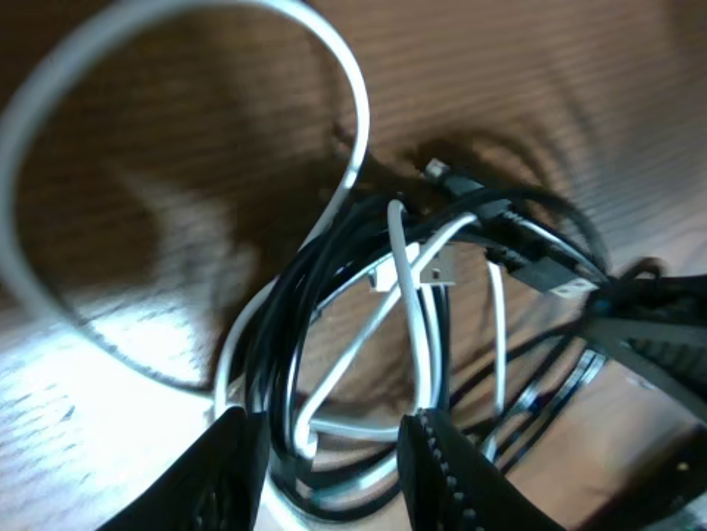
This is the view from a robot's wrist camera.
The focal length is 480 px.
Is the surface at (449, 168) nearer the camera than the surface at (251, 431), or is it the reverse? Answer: surface at (251, 431)
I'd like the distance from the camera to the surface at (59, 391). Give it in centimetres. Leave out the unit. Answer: 10.5
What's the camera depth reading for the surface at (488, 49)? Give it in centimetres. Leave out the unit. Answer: 13.9
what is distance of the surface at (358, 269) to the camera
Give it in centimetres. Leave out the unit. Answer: 12.9
